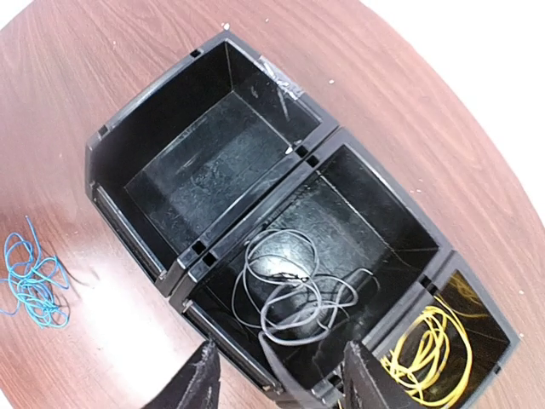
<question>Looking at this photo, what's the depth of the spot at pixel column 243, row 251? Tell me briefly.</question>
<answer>Approximately 9.8 inches.</answer>
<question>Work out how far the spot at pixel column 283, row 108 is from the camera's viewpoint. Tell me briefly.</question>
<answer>8.5 inches.</answer>
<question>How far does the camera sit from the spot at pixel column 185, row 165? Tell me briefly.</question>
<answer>The depth is 10.2 inches.</answer>
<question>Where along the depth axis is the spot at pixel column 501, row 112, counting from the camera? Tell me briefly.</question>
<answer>Close to 10.9 inches.</answer>
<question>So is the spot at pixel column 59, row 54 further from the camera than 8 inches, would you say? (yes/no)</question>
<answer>Yes.</answer>
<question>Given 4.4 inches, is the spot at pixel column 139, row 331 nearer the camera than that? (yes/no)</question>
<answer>No.</answer>
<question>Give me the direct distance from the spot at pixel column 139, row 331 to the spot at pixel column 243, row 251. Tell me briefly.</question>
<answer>My estimate is 5.0 inches.</answer>
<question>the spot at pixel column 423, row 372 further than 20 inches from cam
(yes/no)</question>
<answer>No.</answer>
